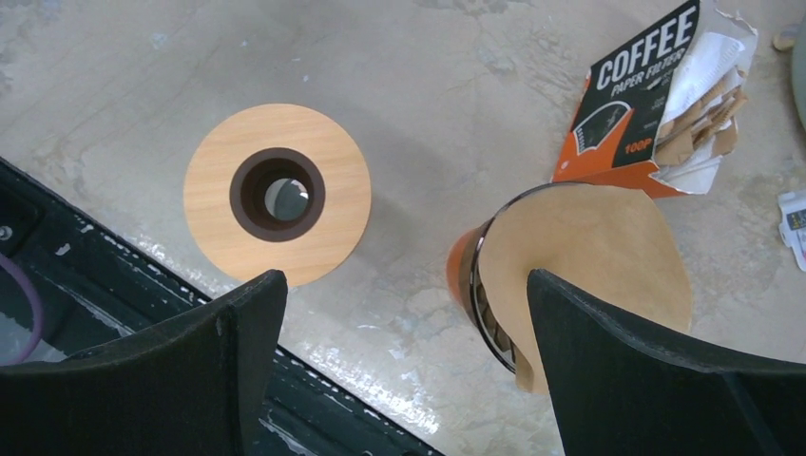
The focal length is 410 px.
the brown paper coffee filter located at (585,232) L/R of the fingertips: Right
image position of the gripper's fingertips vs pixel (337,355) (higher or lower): Higher
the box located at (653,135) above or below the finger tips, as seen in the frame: Above
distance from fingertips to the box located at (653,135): 236 millimetres
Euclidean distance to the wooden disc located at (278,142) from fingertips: 162 millimetres
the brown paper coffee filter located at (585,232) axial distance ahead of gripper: 60 millimetres
